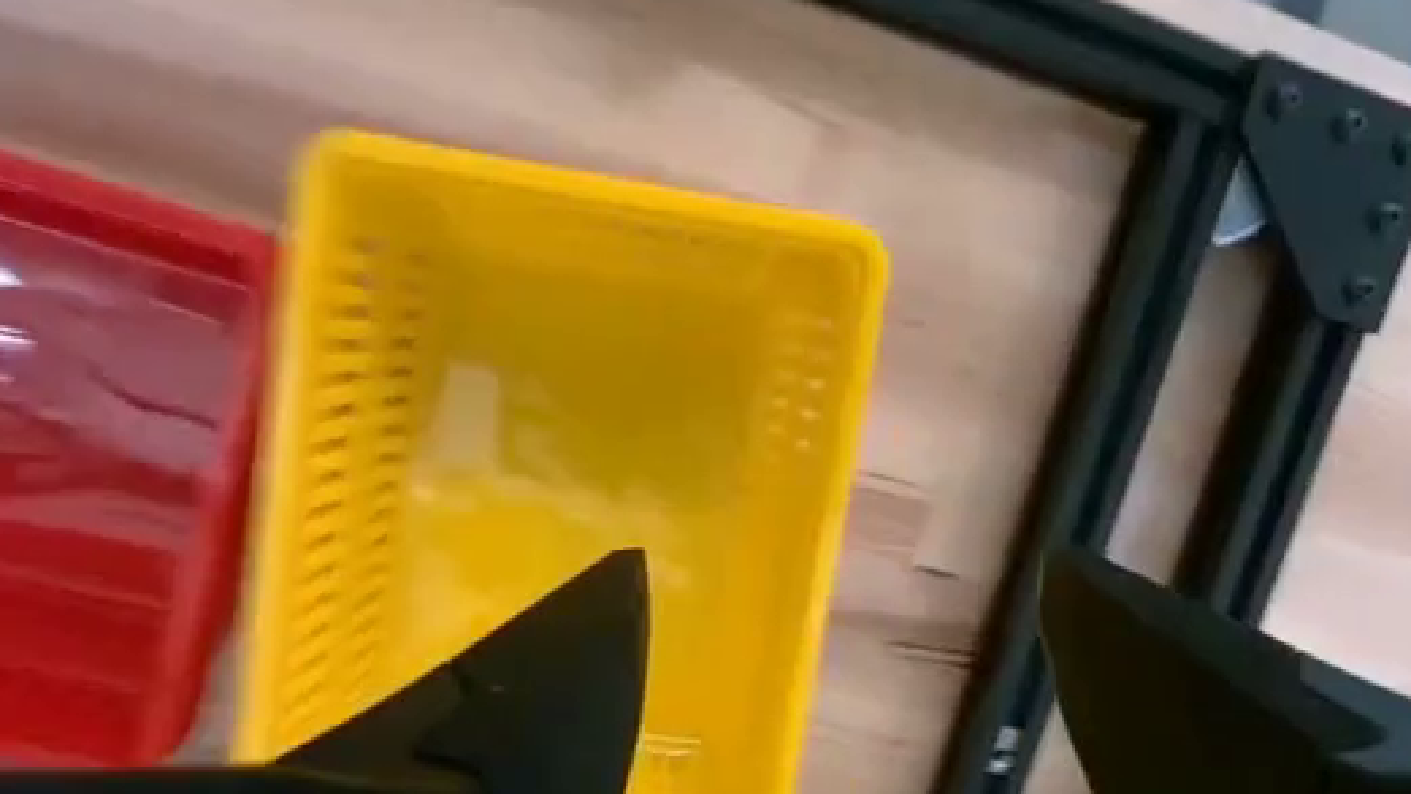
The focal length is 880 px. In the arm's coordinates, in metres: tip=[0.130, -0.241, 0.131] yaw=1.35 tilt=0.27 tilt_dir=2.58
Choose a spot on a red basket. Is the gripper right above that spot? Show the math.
Red basket: pixel (50, 432)
Going straight down, the gripper lands at: (759, 448)
Gap right in the picture ≈ -0.188 m
Gap up in the picture ≈ 0.005 m
Picture right, in the arm's axes = (cos(yaw), sin(yaw)) = (cos(1.35), sin(1.35)) = (0.219, 0.976)
Picture up, in the arm's axes = (-sin(yaw), cos(yaw)) = (-0.976, 0.219)
Move = gap right × picture right + gap up × picture up = -0.188 × (0.219, 0.976) + 0.005 × (-0.976, 0.219) = (-0.046, -0.182) m
Goal = tip + move = (0.130, -0.241) + (-0.046, -0.182) = (0.084, -0.423) m
Distance to move = √((-0.046)² + (-0.182)²) = 0.188 m
Lined up (within 0.02 m)? 0.188 ≥ 0.02, so no
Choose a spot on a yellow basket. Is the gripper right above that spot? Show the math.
Yellow basket: pixel (564, 405)
Going straight down, the gripper lands at: (759, 448)
Gap right in the picture ≈ -0.053 m
Gap up in the picture ≈ 0.013 m
Picture right, in the arm's axes = (cos(yaw), sin(yaw)) = (cos(1.35), sin(1.35)) = (0.219, 0.976)
Picture up, in the arm's axes = (-sin(yaw), cos(yaw)) = (-0.976, 0.219)
Move = gap right × picture right + gap up × picture up = -0.053 × (0.219, 0.976) + 0.013 × (-0.976, 0.219) = (-0.024, -0.049) m
Goal = tip + move = (0.130, -0.241) + (-0.024, -0.049) = (0.106, -0.290) m
Distance to move = √((-0.024)² + (-0.049)²) = 0.055 m
Lined up (within 0.02 m)? 0.055 ≥ 0.02, so no
